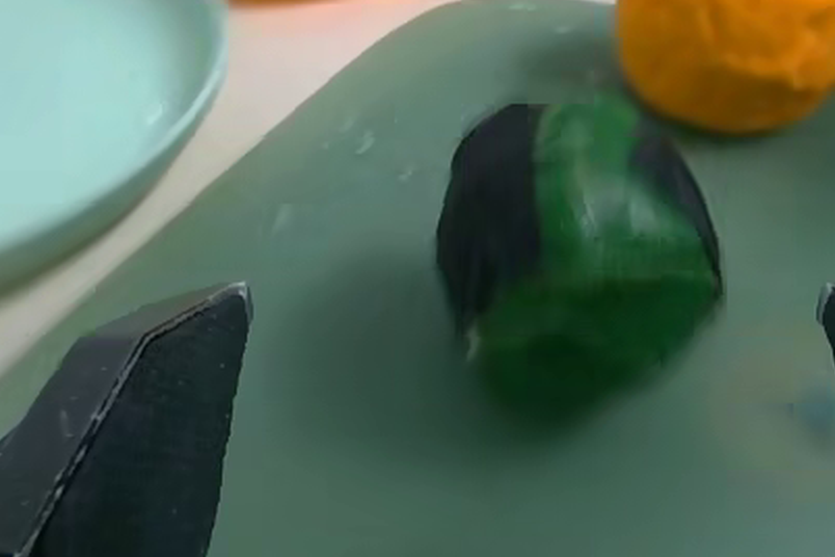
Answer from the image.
Am I right that the green ball at (580,250) is wider than 2.6 cm?
Yep.
